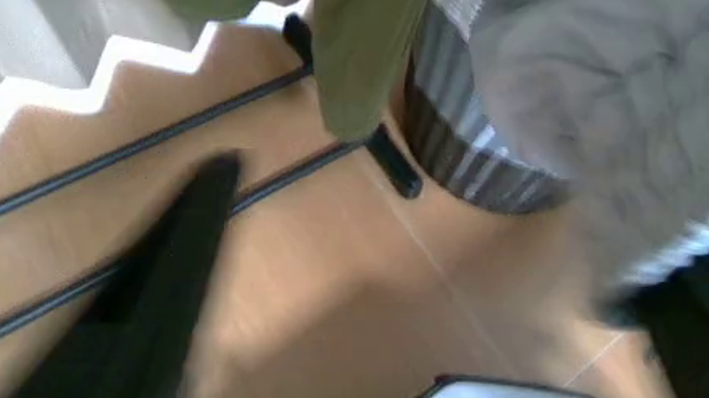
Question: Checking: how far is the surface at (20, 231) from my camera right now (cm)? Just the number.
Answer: 76.4

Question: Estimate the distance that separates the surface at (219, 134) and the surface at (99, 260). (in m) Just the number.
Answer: 0.258

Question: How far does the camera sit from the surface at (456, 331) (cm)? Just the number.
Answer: 77.8

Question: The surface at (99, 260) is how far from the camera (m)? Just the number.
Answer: 0.759

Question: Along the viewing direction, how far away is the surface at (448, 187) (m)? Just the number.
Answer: 0.853

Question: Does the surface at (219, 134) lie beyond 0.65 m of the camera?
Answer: yes

